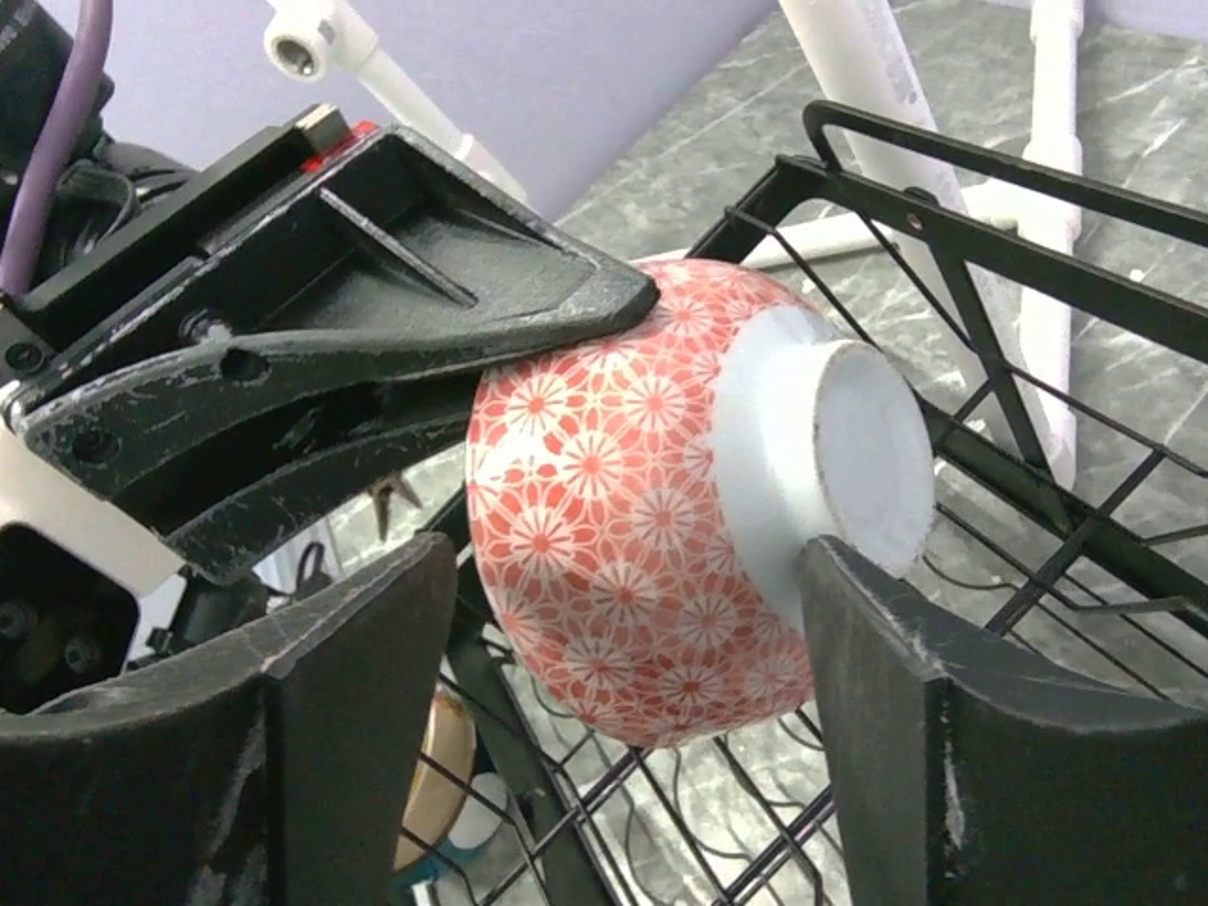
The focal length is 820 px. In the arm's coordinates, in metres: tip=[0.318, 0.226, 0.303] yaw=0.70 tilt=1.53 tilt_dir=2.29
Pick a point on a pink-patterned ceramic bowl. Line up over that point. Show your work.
Pink-patterned ceramic bowl: pixel (706, 438)
Going straight down, the gripper lands at: (626, 551)
Offset right in the picture ≈ 0.021 m
Offset up in the picture ≈ 0.012 m
Picture right, in the arm's axes = (cos(yaw), sin(yaw)) = (cos(0.70), sin(0.70)) = (0.765, 0.644)
Picture up, in the arm's axes = (-sin(yaw), cos(yaw)) = (-0.644, 0.765)
Move = offset right × picture right + offset up × picture up = 0.021 × (0.765, 0.644) + 0.012 × (-0.644, 0.765) = (0.008, 0.023) m
Goal = tip + move = (0.318, 0.226) + (0.008, 0.023) = (0.326, 0.249) m
Distance to move = √(0.008² + 0.023²) = 0.024 m
Lined up before moving (within 0.02 m)? 0.024 ≥ 0.02, so no
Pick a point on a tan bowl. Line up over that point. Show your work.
Tan bowl: pixel (435, 803)
Going straight down, the gripper lands at: (626, 551)
Offset right in the picture ≈ -0.261 m
Offset up in the picture ≈ 0.036 m, after correcting for the viewing angle (in raw pixels, the point is below the landing spot)
Picture right, in the arm's axes = (cos(yaw), sin(yaw)) = (cos(0.70), sin(0.70)) = (0.765, 0.644)
Picture up, in the arm's axes = (-sin(yaw), cos(yaw)) = (-0.644, 0.765)
Move = offset right × picture right + offset up × picture up = -0.261 × (0.765, 0.644) + 0.036 × (-0.644, 0.765) = (-0.223, -0.141) m
Goal = tip + move = (0.318, 0.226) + (-0.223, -0.141) = (0.095, 0.085) m
Distance to move = √((-0.223)² + (-0.141)²) = 0.264 m
Lined up before moving (within 0.02 m)? 0.264 ≥ 0.02, so no
